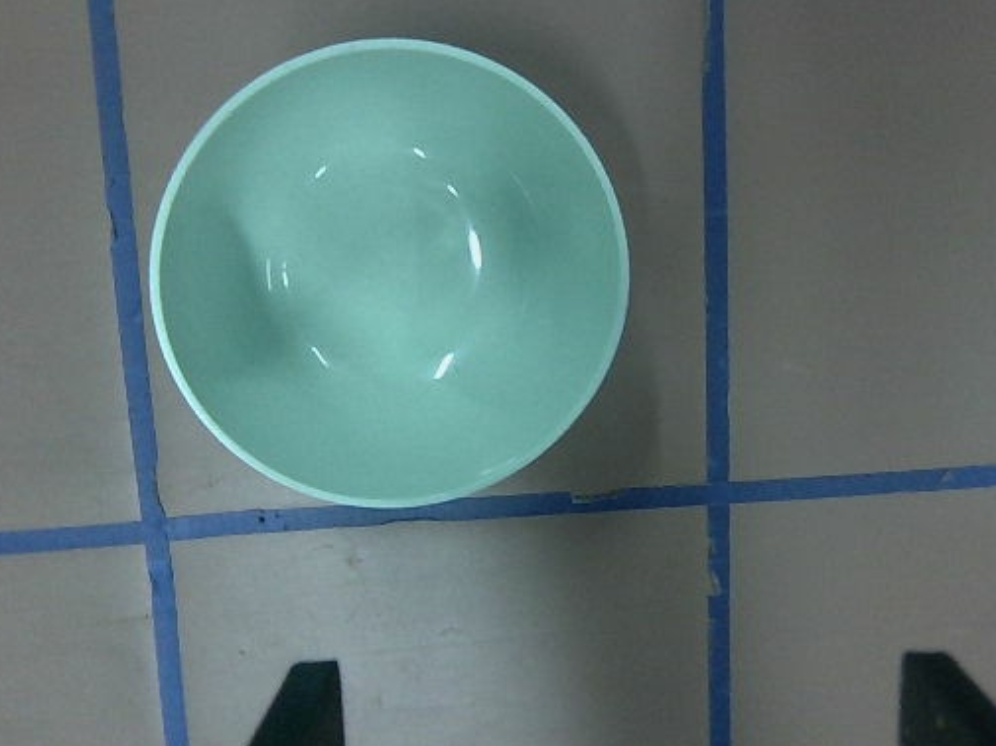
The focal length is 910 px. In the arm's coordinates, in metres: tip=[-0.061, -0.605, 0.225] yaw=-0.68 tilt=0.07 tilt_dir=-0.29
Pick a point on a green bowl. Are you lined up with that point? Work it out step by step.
Green bowl: at (391, 275)
Going straight down, the gripper lands at: (541, 437)
Error right in the image ≈ -0.059 m
Error up in the image ≈ 0.070 m
Image right, in the arm's axes = (cos(yaw), sin(yaw)) = (cos(-0.68), sin(-0.68)) = (0.778, -0.629)
Image up, in the arm's axes = (-sin(yaw), cos(yaw)) = (0.629, 0.778)
Move = error right * image right + error up * image up = -0.059 * (0.778, -0.629) + 0.070 * (0.629, 0.778) = (-0.002, 0.092) m
New position = tip + move = (-0.061, -0.605) + (-0.002, 0.092) = (-0.063, -0.513) m
Distance to move = sqrt((-0.002)^2 + 0.092^2) = 0.092 m
Lined up (within 0.02 m)? 0.092 >= 0.02, so no
